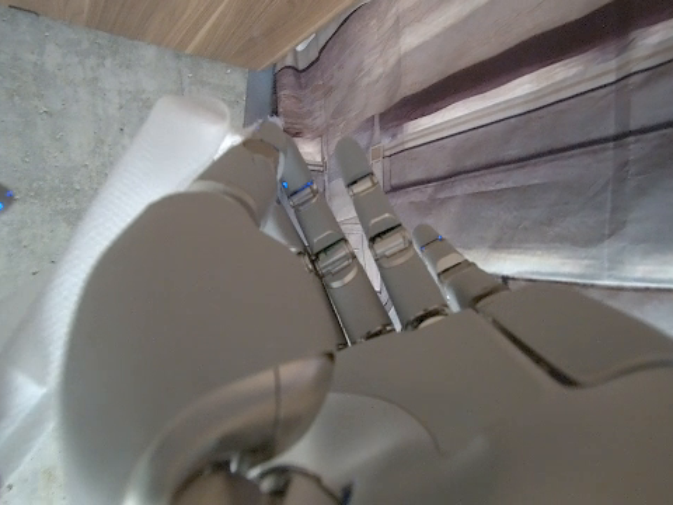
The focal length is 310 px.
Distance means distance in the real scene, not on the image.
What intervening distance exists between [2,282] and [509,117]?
0.782m

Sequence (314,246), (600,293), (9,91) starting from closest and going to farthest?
(314,246) < (600,293) < (9,91)

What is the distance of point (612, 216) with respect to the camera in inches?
11.46

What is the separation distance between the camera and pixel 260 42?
24.61 inches

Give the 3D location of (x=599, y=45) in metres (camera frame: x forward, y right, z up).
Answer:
(0.305, 0.244, 0.177)

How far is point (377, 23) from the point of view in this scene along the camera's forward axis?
50.6cm

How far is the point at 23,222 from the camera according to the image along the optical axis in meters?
0.507

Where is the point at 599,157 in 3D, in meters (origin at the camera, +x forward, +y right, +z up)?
(0.304, 0.245, 0.081)

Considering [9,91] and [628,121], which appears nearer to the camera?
[628,121]

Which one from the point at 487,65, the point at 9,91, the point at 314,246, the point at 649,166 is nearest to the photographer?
the point at 314,246

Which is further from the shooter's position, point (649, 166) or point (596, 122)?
point (596, 122)

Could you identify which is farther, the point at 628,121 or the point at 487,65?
the point at 487,65

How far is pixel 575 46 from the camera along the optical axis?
0.319m

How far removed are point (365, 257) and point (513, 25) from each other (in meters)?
0.351

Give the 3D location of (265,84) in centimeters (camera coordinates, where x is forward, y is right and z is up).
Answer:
(76.8, -17.5, 37.7)

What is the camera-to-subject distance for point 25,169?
1.658 ft

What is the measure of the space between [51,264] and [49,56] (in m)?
0.323

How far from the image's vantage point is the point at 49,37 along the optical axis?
0.515 meters

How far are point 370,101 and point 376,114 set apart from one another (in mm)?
25

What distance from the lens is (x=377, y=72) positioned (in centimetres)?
51.4

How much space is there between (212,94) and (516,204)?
651 mm

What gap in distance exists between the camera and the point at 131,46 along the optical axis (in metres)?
0.592

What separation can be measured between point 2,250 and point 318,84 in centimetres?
62.9
